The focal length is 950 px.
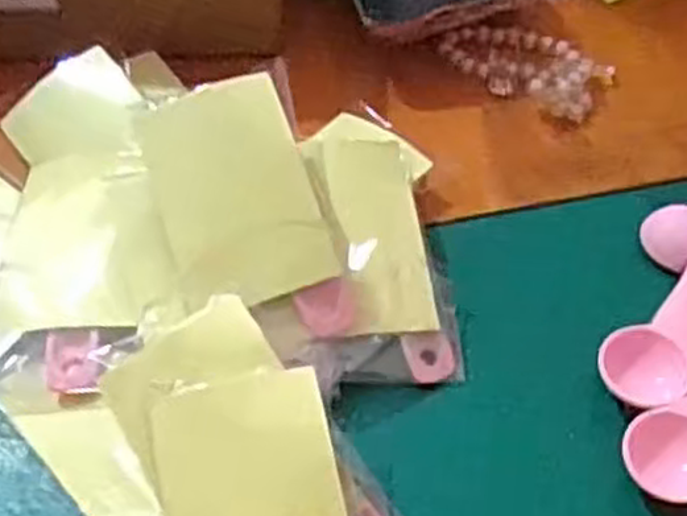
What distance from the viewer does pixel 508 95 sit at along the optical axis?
0.482 metres

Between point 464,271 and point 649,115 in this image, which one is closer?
point 464,271

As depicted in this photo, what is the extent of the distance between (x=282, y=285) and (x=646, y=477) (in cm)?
15.5

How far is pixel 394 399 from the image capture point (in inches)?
14.82

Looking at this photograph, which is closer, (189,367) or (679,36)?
(189,367)

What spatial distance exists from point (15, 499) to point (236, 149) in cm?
15.6

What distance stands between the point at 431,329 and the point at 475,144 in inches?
4.64

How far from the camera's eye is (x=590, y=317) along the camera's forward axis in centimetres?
39.9

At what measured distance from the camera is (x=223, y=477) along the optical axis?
0.323 meters

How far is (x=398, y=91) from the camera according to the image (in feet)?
1.590

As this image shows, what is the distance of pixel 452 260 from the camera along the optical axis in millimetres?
419

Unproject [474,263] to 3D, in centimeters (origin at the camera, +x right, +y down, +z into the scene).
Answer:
(5.8, 0.2, 41.8)

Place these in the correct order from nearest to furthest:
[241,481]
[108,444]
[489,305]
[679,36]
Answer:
[241,481]
[108,444]
[489,305]
[679,36]

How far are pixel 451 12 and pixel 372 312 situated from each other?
176mm

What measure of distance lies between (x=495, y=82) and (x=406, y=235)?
13.2cm

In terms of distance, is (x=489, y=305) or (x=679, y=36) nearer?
(x=489, y=305)

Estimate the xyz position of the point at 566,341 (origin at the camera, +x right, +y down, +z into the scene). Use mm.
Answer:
(94, 35, 392)

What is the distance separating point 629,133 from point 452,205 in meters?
0.099

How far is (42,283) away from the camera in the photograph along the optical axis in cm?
38.5

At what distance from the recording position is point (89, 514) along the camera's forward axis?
34.5 centimetres

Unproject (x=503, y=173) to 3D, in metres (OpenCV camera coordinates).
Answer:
(0.076, -0.040, 0.448)

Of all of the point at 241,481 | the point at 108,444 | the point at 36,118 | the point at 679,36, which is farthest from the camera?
the point at 679,36

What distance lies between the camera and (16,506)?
0.355 m
